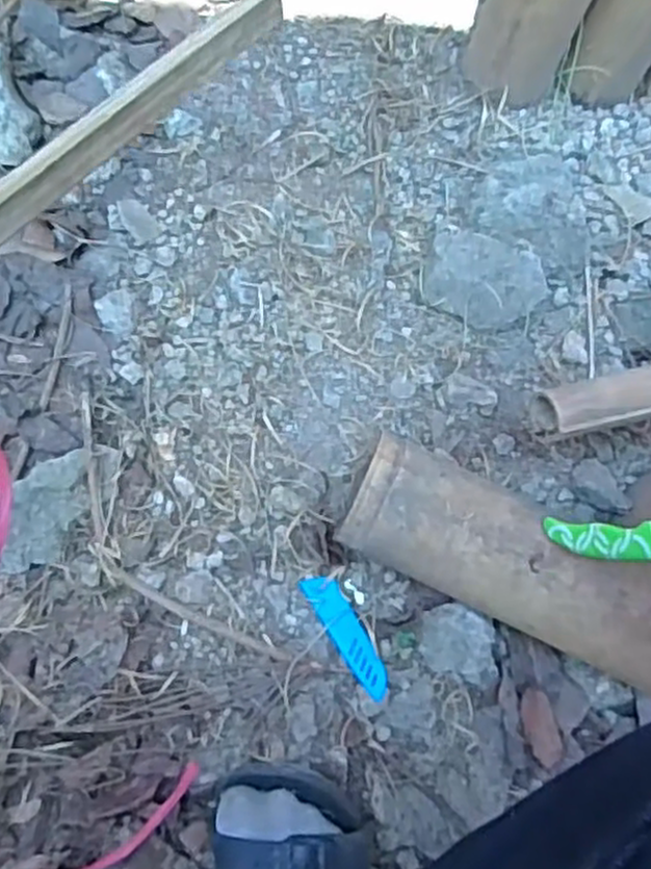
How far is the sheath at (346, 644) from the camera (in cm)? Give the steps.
Endpoints: (309, 577), (385, 700)
Actual size ≈ 10.9 cm
Apparent size = sqrt((385 - 309)^2 + (700 - 577)^2) = 145 px
Focal length ≈ 770 px
Depth = focal length * actual size / apparent size = 770 * 10.9 / 145 = 57.9 cm
